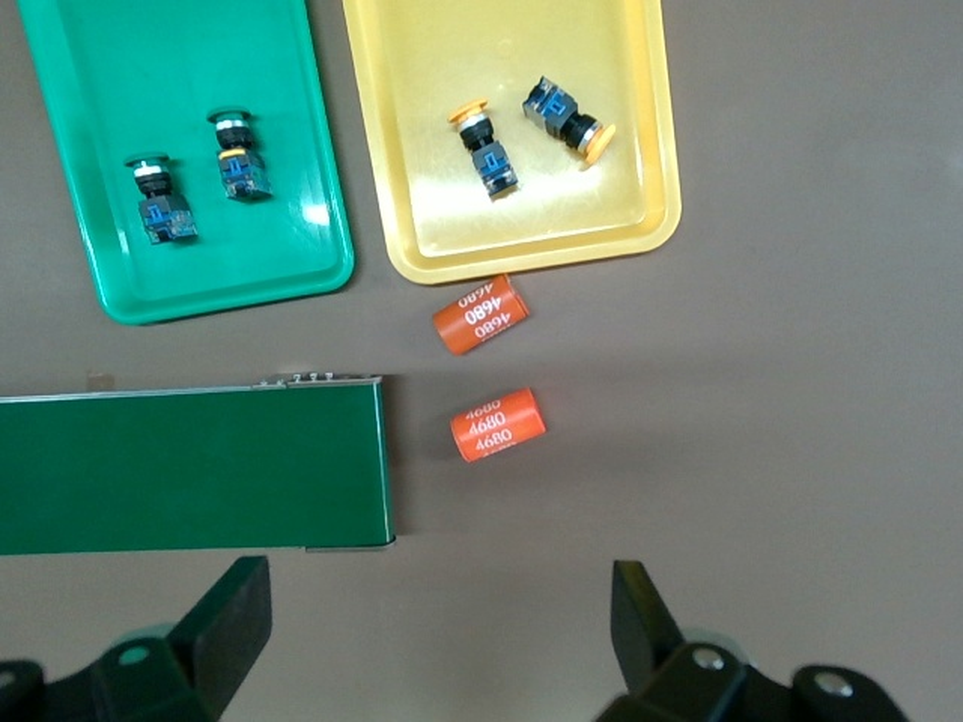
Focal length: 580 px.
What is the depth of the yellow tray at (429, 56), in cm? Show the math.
Physical size ~ 26.3 cm
Opposite edges: (369, 144), (669, 111)
Apparent size = sqrt((669 - 369)**2 + (144 - 111)**2) = 302 px
Depth = focal length * physical size / apparent size = 580 * 26.3 / 302 = 50.5 cm
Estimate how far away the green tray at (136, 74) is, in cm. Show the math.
Physical size ~ 24.9 cm
Opposite edges: (63, 168), (324, 116)
Apparent size = sqrt((324 - 63)**2 + (168 - 116)**2) = 266 px
Depth = focal length * physical size / apparent size = 580 * 24.9 / 266 = 54.3 cm
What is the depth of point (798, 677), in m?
0.10
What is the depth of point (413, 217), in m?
0.55
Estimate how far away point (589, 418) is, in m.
0.57
